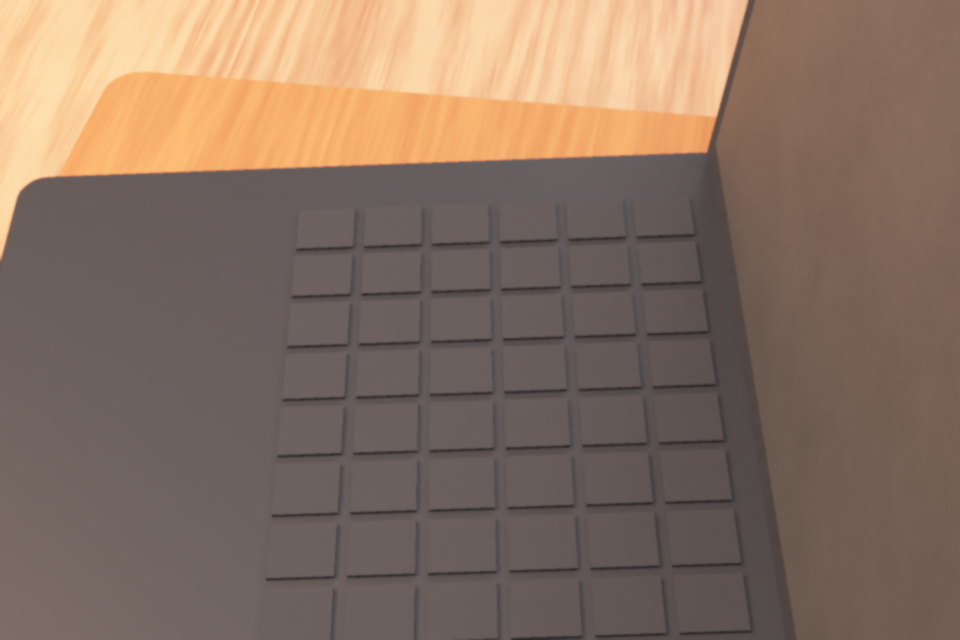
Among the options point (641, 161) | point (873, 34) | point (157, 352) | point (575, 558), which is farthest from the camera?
point (641, 161)

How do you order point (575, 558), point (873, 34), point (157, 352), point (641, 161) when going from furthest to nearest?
point (641, 161)
point (157, 352)
point (575, 558)
point (873, 34)

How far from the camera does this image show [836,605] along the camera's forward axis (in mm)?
367

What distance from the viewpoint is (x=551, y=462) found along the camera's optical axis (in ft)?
1.452

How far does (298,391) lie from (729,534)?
11.7cm

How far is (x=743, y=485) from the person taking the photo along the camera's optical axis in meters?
0.436

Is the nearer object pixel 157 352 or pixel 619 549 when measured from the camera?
pixel 619 549

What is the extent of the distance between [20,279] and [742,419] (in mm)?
202

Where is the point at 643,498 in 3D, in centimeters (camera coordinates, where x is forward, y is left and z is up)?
(43.3, -3.9, -4.3)

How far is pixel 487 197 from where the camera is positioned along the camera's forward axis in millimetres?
515

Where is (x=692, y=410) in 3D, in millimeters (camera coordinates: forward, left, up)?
(453, -54, -23)

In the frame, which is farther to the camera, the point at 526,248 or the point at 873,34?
the point at 526,248

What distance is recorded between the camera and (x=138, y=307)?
489 mm

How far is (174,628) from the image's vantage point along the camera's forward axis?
0.413m

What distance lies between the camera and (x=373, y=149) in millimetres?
551

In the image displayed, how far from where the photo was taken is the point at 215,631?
0.412 m

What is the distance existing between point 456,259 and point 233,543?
4.32 inches

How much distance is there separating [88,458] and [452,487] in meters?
0.092

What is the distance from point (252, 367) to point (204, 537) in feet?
0.185

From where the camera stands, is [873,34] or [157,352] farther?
[157,352]

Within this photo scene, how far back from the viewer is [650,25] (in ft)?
1.942

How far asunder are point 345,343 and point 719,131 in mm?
125

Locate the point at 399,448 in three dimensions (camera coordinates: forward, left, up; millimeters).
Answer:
(448, 20, -32)
